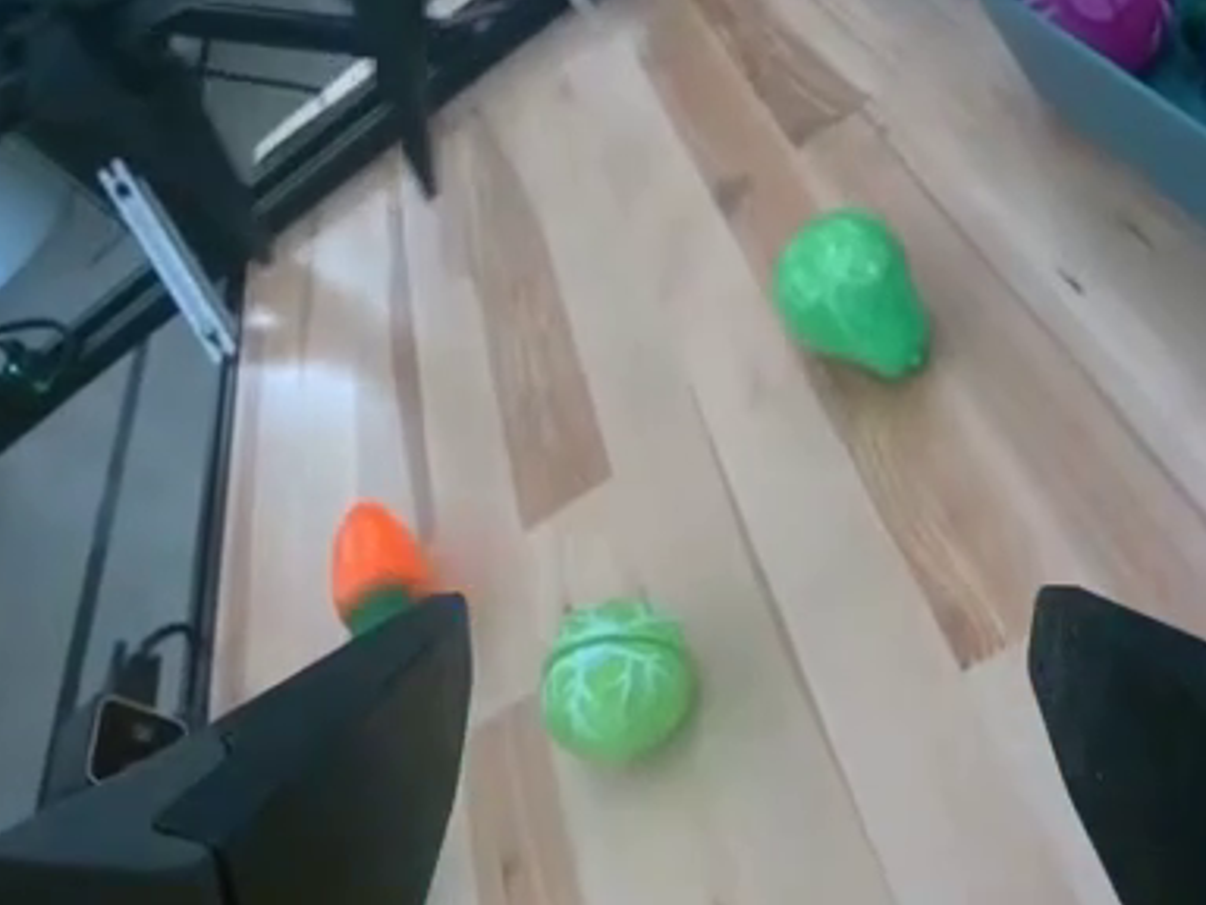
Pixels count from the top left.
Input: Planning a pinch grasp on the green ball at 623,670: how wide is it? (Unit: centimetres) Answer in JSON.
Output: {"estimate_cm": 4.5}
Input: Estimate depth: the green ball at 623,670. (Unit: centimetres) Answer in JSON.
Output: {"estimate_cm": 30.7}
